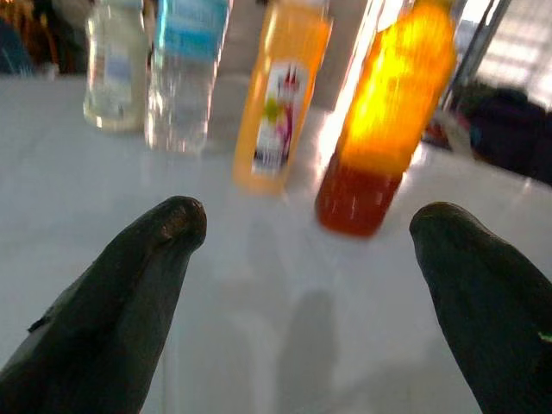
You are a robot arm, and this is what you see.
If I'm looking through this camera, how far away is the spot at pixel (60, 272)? Approximately 0.190 meters
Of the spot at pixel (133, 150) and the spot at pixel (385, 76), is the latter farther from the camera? No
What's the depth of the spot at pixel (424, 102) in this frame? Approximately 0.244 meters
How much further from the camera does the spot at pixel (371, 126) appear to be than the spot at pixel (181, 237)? Approximately 0.175 meters
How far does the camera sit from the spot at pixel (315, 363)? Approximately 0.180 meters
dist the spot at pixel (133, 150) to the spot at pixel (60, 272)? Approximately 0.189 meters
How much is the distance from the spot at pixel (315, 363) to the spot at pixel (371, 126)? Approximately 0.169 meters
